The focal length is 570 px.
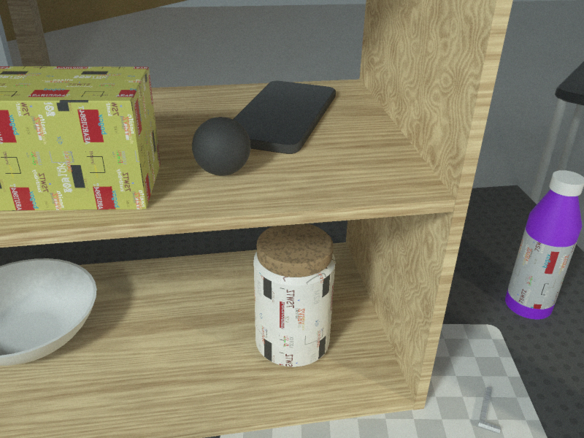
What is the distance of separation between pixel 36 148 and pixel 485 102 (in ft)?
0.933

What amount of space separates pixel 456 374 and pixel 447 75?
0.304 metres

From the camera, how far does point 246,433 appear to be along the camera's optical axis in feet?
1.630

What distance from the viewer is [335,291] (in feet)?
2.114

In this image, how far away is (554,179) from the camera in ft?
1.836

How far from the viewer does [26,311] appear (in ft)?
1.974

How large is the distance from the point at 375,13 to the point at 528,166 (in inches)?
76.08

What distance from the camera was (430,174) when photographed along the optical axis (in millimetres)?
430

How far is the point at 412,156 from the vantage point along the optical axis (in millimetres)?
456

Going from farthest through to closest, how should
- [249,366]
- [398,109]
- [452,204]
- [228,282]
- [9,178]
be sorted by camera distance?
[228,282] > [249,366] > [398,109] > [452,204] > [9,178]

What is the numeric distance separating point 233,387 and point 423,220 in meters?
0.233

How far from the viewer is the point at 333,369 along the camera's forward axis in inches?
21.55

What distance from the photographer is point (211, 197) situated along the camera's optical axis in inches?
15.60

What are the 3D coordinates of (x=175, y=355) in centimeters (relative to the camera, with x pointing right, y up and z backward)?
(-11.5, -13.5, -55.8)

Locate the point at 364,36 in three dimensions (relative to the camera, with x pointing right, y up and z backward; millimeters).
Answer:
(74, 187, -581)

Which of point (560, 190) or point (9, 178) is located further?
point (560, 190)

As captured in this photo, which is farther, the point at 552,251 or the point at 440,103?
the point at 552,251

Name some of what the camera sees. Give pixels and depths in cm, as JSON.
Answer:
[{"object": "phone", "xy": [285, 115], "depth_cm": 50.1}, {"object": "ball", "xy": [221, 146], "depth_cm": 39.5}, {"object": "hex key", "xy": [485, 413], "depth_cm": 51.2}, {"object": "jar", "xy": [293, 293], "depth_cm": 49.2}]
